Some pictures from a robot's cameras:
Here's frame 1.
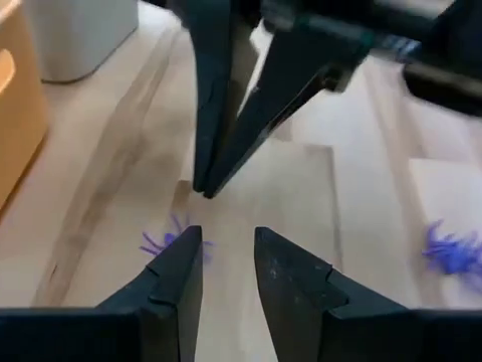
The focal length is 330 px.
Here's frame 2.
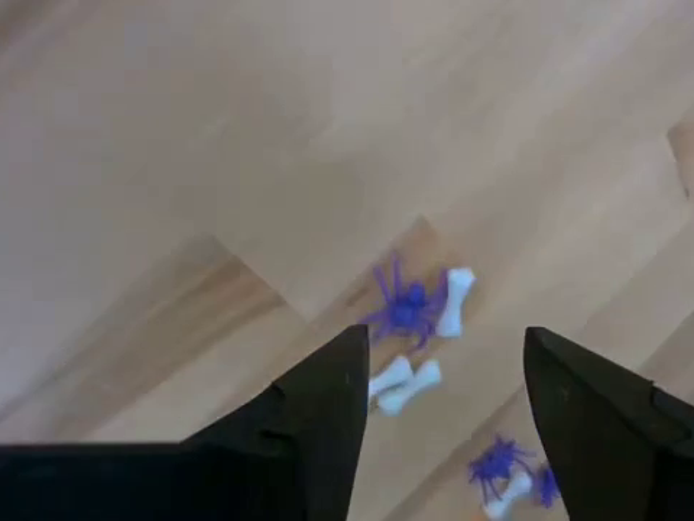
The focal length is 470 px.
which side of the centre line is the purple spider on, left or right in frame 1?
right
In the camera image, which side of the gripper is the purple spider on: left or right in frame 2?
right
